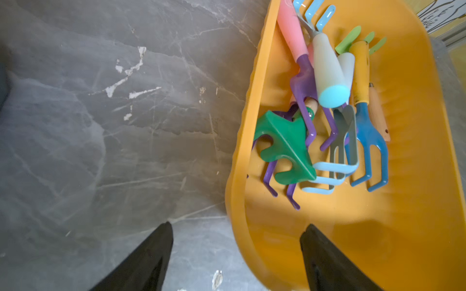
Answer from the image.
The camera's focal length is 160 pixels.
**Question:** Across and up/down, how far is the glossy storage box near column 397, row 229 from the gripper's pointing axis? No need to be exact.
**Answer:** The alignment correction needed for the glossy storage box near column 397, row 229 in the gripper frame is 20 cm to the right and 9 cm down.

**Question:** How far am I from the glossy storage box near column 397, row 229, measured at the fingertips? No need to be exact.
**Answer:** The fingertips are 23 cm from the glossy storage box near column 397, row 229.

